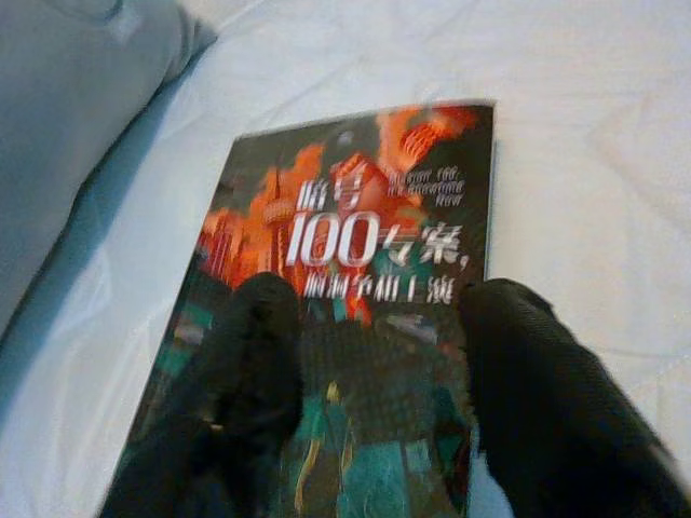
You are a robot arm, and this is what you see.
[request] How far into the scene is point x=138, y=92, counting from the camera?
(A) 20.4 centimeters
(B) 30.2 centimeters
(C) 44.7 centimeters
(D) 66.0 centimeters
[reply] (B)
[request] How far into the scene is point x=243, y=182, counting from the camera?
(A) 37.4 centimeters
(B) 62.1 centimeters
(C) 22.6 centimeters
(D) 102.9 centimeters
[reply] (C)
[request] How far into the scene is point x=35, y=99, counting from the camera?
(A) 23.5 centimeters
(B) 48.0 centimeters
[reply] (A)
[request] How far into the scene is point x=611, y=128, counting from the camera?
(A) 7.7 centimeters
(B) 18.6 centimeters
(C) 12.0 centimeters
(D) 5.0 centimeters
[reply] (B)
